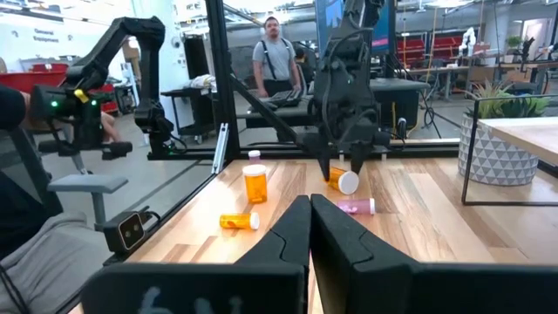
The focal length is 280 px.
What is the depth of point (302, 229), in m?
0.075
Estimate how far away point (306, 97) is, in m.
1.497
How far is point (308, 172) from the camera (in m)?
0.695
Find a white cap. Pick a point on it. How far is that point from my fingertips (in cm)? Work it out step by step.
Where the fingertips would meet: pixel (312, 205), depth ≈ 10.9 cm
White cap: pixel (347, 183), depth ≈ 56.6 cm
Forward = object depth - fingertip depth = 56.6 - 10.9 = 45.7 cm
Right of the fingertips ≈ 11.5 cm
Down from the fingertips ≈ 3.4 cm
Distance = sqrt(forward^2 + right^2 + down^2) = sqrt(45.7^2 + 11.5^2 + 3.4^2) = 47.2 cm
